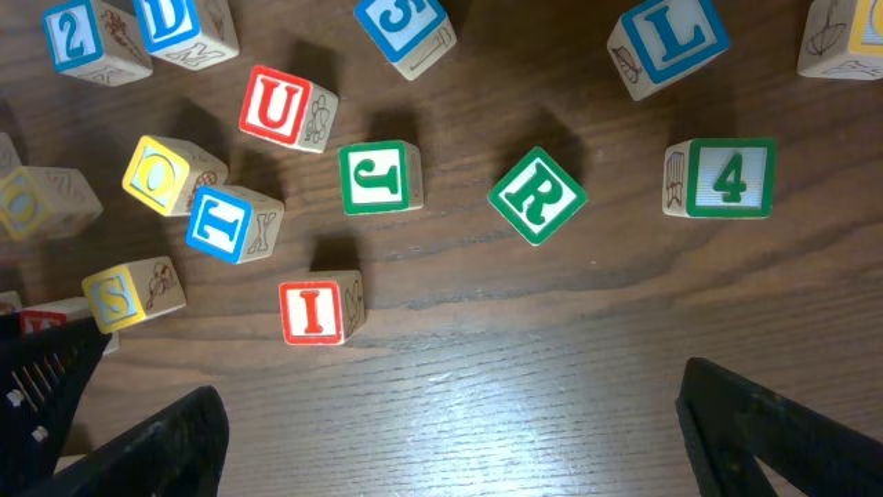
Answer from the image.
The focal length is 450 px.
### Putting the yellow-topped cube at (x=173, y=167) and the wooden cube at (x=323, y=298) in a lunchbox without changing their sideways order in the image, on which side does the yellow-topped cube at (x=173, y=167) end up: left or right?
left

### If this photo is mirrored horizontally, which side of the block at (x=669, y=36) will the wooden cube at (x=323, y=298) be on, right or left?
right

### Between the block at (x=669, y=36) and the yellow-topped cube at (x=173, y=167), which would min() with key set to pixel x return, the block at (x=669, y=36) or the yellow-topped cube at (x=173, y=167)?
the yellow-topped cube

